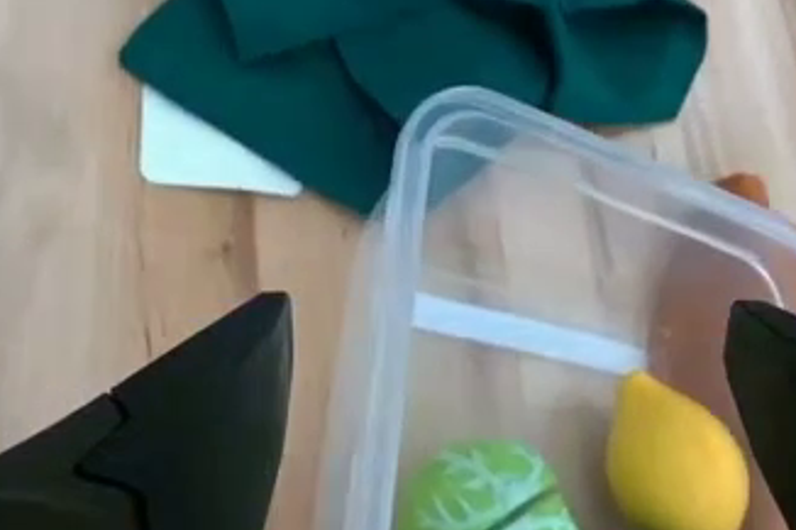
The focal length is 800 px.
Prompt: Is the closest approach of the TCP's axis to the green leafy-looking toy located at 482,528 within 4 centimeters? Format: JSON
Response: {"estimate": false}

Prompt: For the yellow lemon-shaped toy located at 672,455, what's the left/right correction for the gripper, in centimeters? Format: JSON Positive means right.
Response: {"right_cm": 6.4}

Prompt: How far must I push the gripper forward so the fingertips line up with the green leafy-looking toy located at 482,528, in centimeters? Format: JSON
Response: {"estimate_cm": 6.2}

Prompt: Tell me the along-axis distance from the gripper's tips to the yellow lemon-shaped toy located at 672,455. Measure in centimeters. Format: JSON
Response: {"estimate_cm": 10.8}

